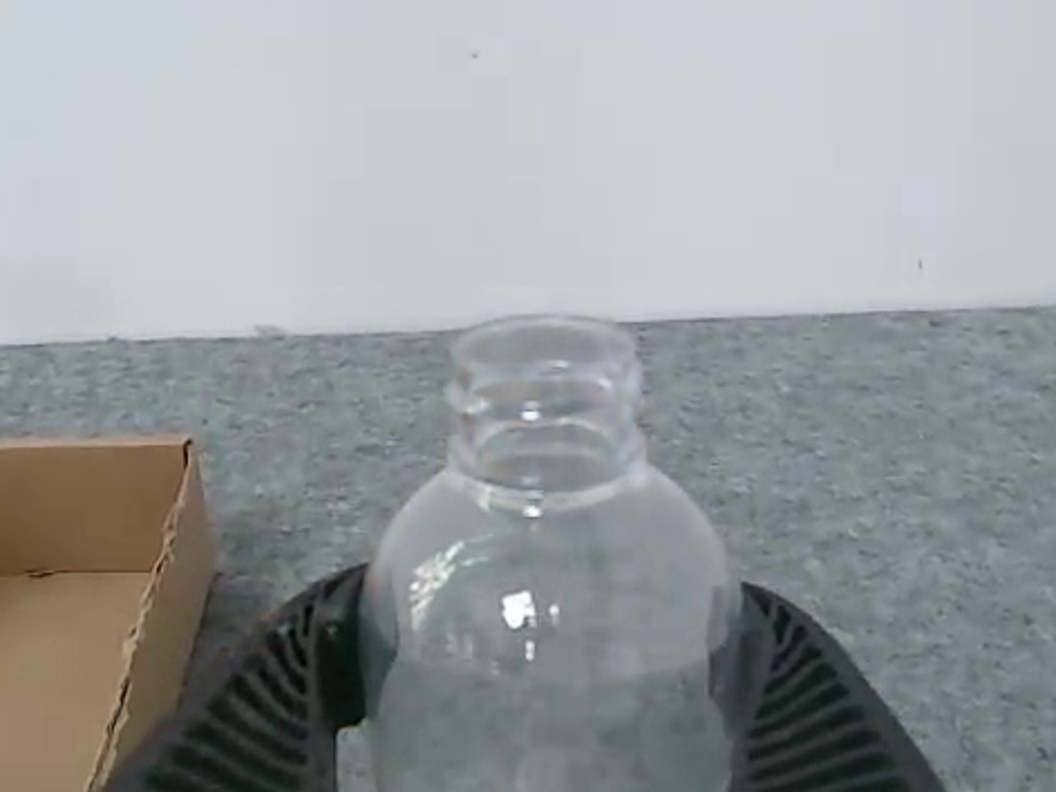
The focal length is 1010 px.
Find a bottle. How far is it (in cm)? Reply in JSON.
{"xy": [551, 605], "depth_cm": 11.1}
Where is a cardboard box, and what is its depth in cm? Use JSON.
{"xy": [19, 611], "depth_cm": 33.8}
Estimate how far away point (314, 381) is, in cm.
46.9
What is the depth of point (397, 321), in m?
0.514
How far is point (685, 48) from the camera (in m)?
0.461
